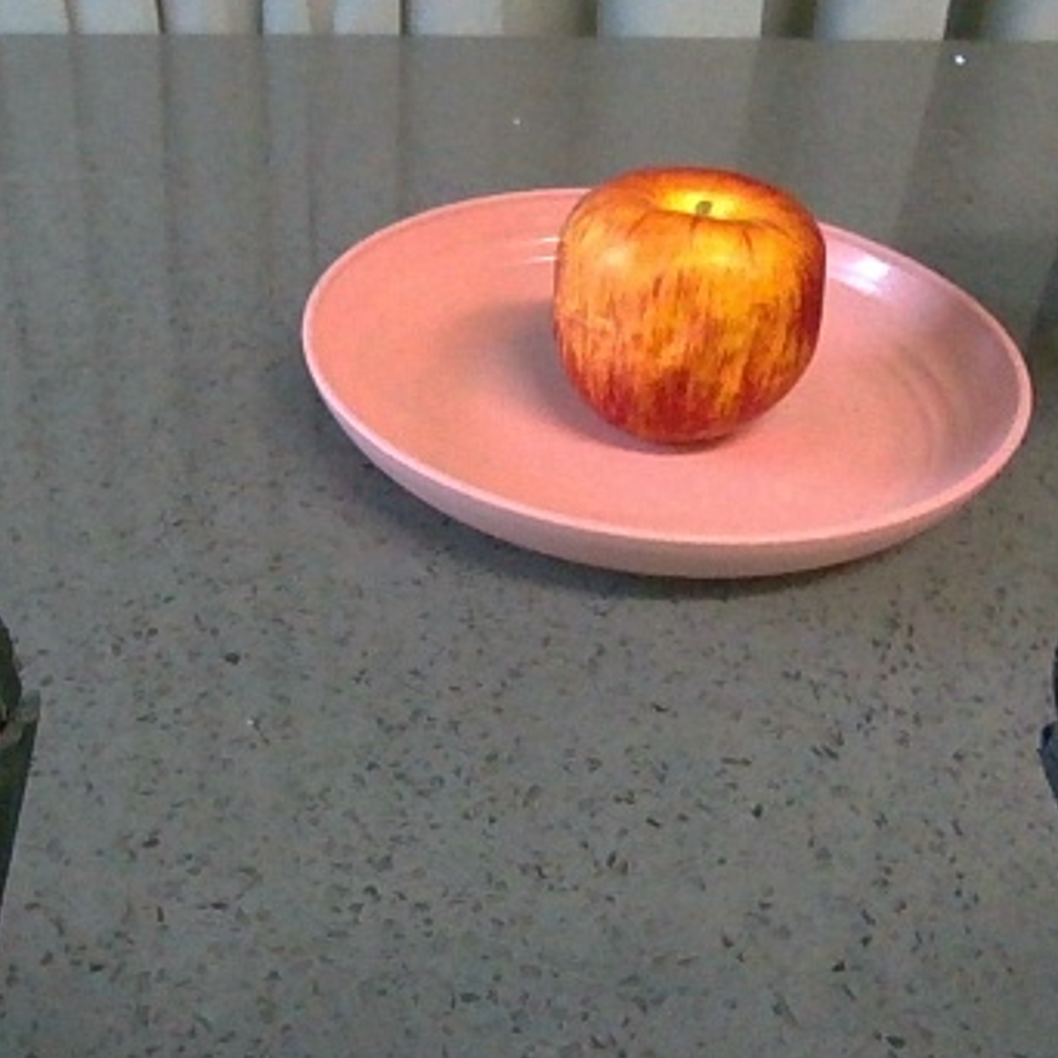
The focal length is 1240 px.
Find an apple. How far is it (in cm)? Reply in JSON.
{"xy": [688, 301], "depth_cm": 29.2}
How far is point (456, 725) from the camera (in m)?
0.250
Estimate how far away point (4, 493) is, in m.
0.320
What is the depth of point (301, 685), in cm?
25.9
